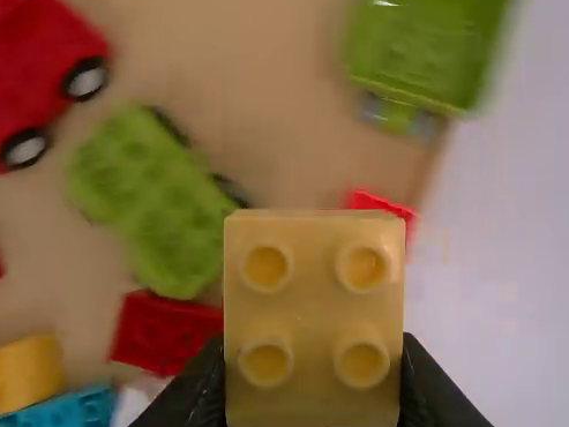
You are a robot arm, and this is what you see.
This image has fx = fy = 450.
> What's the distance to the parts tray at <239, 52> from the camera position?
24.1 centimetres
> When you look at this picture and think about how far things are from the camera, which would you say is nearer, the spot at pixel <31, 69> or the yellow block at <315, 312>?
the yellow block at <315, 312>
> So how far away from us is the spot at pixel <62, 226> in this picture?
25.4 centimetres
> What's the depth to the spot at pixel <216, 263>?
21.5 centimetres
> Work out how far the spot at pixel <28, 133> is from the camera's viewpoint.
23.6 centimetres
